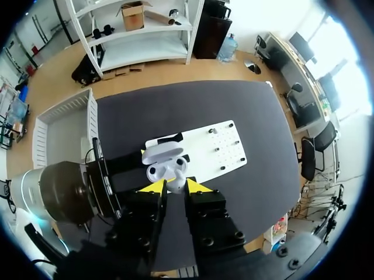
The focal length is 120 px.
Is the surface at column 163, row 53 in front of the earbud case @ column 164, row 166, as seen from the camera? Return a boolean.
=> false
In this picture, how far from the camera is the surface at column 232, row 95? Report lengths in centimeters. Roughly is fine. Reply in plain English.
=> The surface at column 232, row 95 has a depth from the camera of 44 centimeters.
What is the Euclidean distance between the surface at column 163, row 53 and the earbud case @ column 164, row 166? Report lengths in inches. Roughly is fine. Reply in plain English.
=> The direct distance between the surface at column 163, row 53 and the earbud case @ column 164, row 166 works out to 61 inches.
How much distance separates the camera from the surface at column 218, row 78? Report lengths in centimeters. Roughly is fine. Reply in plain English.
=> In camera coordinates, the surface at column 218, row 78 has a depth of 142 centimeters.
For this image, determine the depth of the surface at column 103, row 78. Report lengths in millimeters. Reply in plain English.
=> Measured from the camera, the surface at column 103, row 78 is 1207 millimeters away.
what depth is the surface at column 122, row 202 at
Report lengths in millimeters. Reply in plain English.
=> The surface at column 122, row 202 has a depth from the camera of 135 millimeters.
